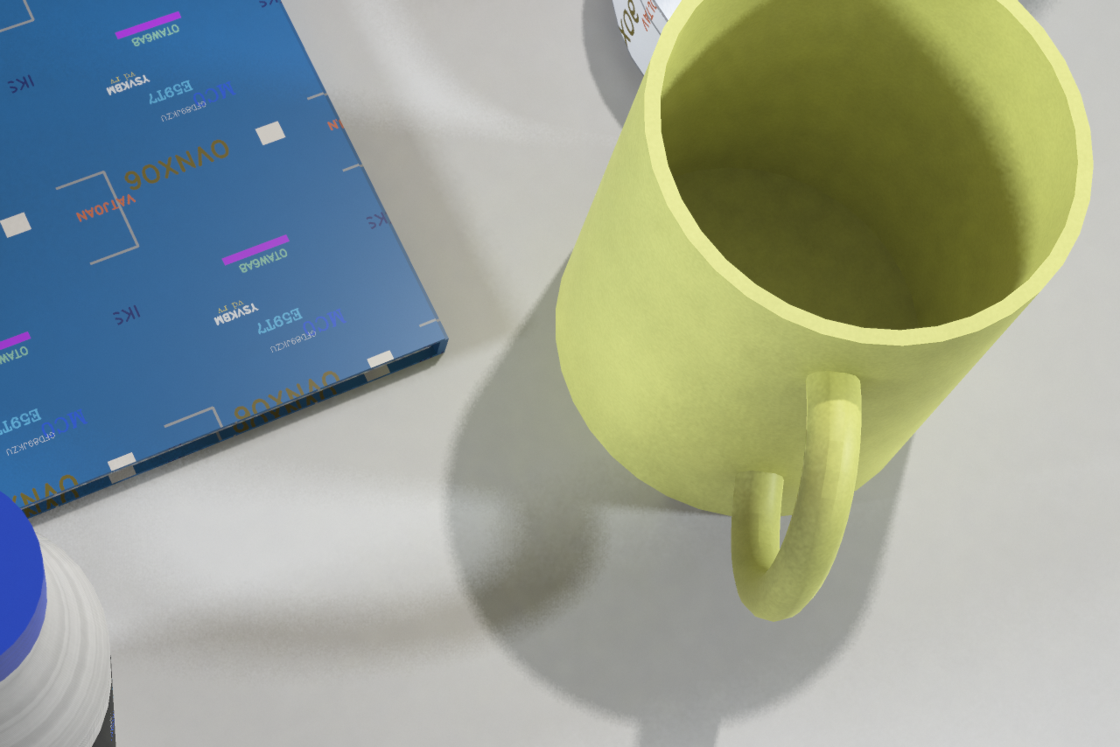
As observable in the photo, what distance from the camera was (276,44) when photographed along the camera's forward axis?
52.6 centimetres

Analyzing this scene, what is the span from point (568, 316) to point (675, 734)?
0.298 ft

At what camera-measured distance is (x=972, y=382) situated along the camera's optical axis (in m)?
0.53

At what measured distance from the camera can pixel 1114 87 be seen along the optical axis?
22.37 inches

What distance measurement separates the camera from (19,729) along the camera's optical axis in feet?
1.16

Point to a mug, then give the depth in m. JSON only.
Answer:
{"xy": [833, 219], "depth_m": 0.538}

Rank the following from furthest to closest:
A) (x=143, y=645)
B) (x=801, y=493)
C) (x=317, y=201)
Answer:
1. (x=317, y=201)
2. (x=143, y=645)
3. (x=801, y=493)

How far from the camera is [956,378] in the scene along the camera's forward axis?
45.9 centimetres

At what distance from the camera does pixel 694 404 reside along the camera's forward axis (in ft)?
1.53

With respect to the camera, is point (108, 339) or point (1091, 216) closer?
point (108, 339)

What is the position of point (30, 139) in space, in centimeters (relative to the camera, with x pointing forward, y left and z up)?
(50.8, 11.3, 5.0)

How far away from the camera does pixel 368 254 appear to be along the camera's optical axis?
51.1cm

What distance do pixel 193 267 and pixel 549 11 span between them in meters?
0.11

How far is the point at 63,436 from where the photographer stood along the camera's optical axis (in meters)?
0.49

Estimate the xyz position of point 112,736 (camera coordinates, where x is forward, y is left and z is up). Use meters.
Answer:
(0.414, 0.078, -0.063)

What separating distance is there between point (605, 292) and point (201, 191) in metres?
0.10

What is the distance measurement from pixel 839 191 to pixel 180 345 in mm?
152
